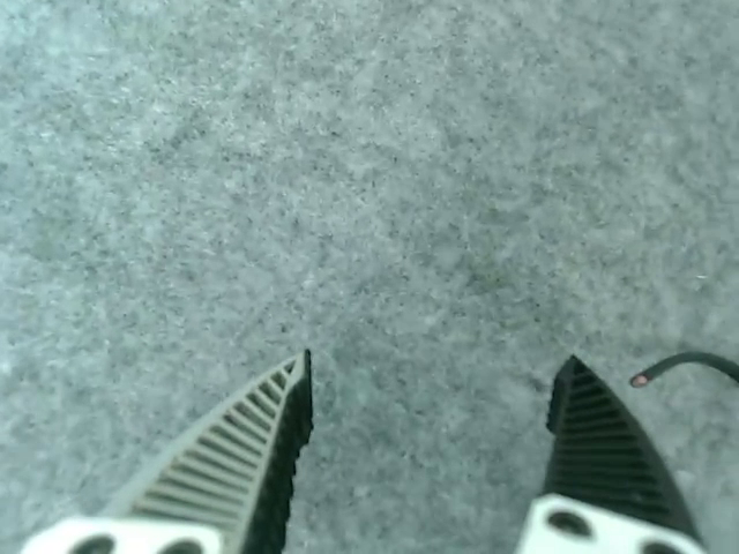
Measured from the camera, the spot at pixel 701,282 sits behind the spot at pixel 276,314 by 3.1 cm.
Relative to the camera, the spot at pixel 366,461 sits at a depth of 15.4 cm.
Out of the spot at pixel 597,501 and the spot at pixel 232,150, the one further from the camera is the spot at pixel 232,150.
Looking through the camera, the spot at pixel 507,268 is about 17.2 cm away.
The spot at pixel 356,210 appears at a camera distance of 16.4 cm.
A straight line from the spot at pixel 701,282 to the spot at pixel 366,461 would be 13.4 cm long.
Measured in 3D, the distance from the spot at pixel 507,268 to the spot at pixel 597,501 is 9.9 cm.
